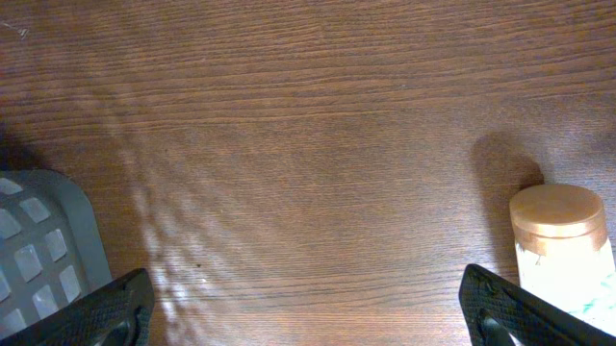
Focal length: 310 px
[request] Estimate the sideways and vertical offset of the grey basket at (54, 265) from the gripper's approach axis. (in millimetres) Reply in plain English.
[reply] To center the grey basket at (54, 265) on the tool axis, the gripper moves 182 millimetres left and 85 millimetres down.
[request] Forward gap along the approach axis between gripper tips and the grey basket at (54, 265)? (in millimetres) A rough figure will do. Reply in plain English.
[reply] The along-axis distance from the fingertips to the grey basket at (54, 265) works out to 98 millimetres.
